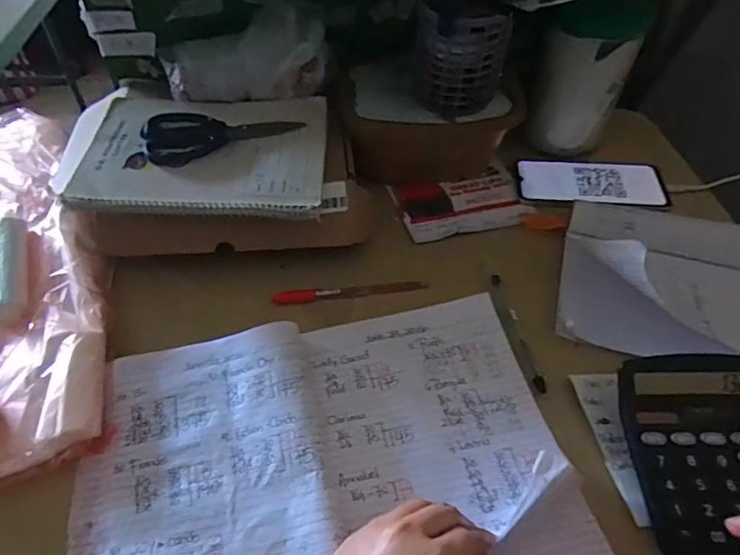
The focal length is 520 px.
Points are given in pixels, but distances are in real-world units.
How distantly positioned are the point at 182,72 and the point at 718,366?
1.910 feet

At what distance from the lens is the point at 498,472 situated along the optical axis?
1.336 ft

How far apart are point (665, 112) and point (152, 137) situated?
1.19 m

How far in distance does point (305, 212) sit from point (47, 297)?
0.825 feet

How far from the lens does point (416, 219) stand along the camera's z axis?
59.0 cm

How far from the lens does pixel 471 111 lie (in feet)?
1.84

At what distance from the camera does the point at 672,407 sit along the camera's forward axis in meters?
0.42

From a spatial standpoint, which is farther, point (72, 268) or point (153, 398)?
point (72, 268)

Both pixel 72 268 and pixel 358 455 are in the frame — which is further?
pixel 72 268

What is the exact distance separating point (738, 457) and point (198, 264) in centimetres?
48.8

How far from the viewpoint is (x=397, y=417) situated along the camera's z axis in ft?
1.42

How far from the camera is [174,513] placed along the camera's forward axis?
14.27 inches

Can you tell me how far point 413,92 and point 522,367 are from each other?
315mm

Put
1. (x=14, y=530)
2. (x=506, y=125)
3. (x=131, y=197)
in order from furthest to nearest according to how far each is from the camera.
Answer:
(x=506, y=125) → (x=131, y=197) → (x=14, y=530)

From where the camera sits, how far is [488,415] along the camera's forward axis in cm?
43.9

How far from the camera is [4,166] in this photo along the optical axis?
1.856ft

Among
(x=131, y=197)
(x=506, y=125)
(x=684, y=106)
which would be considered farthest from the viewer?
(x=684, y=106)

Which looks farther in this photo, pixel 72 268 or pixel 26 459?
pixel 72 268

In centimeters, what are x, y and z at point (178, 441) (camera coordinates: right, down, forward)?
(-15.4, 13.1, 39.9)

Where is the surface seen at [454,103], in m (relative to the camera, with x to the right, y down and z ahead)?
(0.083, -0.176, 0.551)

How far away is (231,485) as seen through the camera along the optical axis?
0.38 metres

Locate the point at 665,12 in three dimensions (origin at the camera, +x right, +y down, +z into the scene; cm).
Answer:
(77.3, -69.9, 149.7)

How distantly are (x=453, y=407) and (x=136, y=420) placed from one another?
0.26 metres
